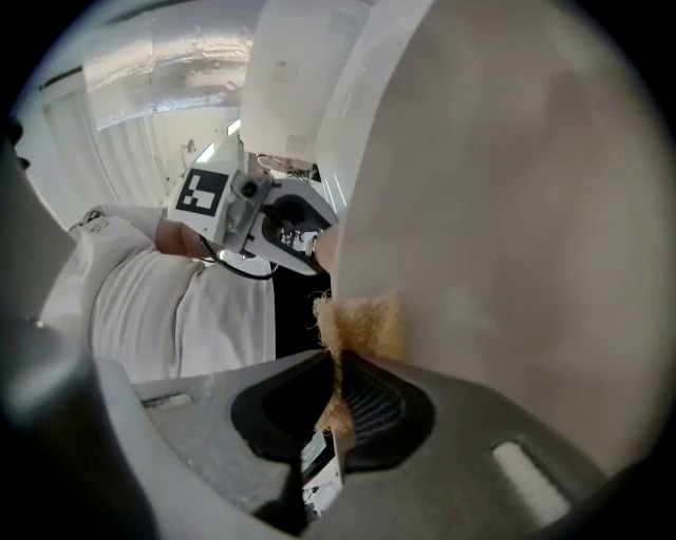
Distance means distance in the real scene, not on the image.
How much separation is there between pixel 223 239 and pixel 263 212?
56 mm

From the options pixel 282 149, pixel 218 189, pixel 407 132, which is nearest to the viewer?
pixel 407 132

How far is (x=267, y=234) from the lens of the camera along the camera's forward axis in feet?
0.58

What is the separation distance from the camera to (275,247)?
0.572 feet

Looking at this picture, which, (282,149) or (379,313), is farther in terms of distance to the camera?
(282,149)

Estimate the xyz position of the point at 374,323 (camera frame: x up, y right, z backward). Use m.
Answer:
(-0.040, 0.026, -0.113)

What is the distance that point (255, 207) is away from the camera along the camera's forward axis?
0.533ft

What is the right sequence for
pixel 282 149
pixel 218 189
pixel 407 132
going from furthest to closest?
pixel 282 149, pixel 218 189, pixel 407 132

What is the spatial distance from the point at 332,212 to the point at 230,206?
4.53 inches

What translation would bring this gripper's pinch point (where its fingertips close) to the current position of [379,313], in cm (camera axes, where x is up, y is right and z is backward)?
(2.0, 3.7, -0.8)

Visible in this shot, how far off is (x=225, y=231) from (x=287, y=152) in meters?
0.44

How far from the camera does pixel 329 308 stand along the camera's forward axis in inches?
4.55

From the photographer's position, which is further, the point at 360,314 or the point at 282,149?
the point at 282,149

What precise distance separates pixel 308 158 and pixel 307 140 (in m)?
0.06

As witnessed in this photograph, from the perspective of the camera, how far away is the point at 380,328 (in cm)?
11.2

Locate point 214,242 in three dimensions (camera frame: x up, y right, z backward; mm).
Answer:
(28, -127, -138)

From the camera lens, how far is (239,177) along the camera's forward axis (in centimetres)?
13.7

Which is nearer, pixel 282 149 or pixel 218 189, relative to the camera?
pixel 218 189

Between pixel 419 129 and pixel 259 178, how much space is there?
0.524 ft

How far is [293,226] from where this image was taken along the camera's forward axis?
21.1cm

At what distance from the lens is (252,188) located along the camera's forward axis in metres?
0.15

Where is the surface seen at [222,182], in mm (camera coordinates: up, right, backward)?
(89, -121, -130)

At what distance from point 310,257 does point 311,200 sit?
6.8 cm

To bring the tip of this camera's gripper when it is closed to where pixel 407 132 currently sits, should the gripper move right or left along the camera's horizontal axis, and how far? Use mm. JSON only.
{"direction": "right", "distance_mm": 55}

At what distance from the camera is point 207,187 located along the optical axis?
12.4cm

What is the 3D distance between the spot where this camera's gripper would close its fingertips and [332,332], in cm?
0.8
